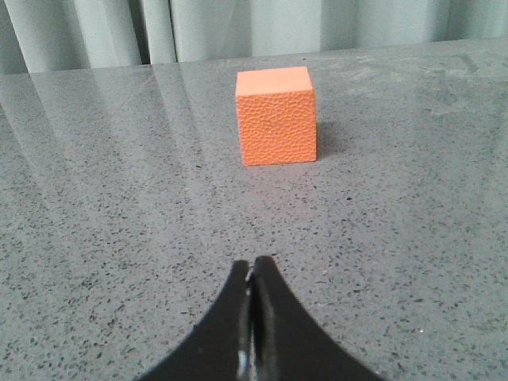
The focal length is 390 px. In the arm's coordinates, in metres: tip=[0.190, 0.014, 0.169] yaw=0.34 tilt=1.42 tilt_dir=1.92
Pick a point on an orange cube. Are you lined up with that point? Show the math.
Orange cube: pixel (276, 115)
Where the gripper would land, going straight down: below the image
Error right in the image ≈ 0.014 m
Error up in the image ≈ 0.193 m
Image right, in the arm's axes = (cos(yaw), sin(yaw)) = (cos(0.34), sin(0.34)) = (0.943, 0.333)
Image up, in the arm's axes = (-sin(yaw), cos(yaw)) = (-0.333, 0.943)
Move = error right · image right + error up · image up = 0.014 · (0.943, 0.333) + 0.193 · (-0.333, 0.943) = (-0.051, 0.187) m
New position = tip + move = (0.190, 0.014) + (-0.051, 0.187) = (0.139, 0.201) m
Distance to move = √((-0.051)² + 0.187²) = 0.194 m
Lined up (within 0.02 m)? 0.194 ≥ 0.02, so no
